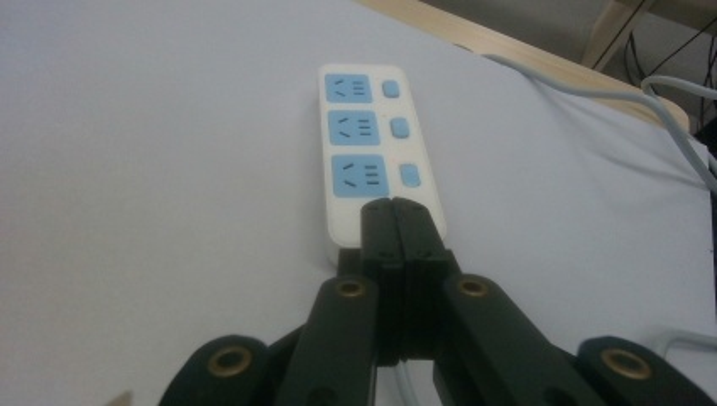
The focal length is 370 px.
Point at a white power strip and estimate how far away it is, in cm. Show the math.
Position in the image: (377, 164)
Opposite edges: (325, 164), (426, 158)
Size in the image = sqrt((426 - 325)^2 + (164 - 158)^2) = 101 px
Physical size ≈ 6.8 cm
Distance from the camera = focal length * physical size / size in the image = 370 * 6.8 / 101 = 24.9 cm
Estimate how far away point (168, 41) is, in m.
0.33
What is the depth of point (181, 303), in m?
0.20
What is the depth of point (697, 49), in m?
1.50
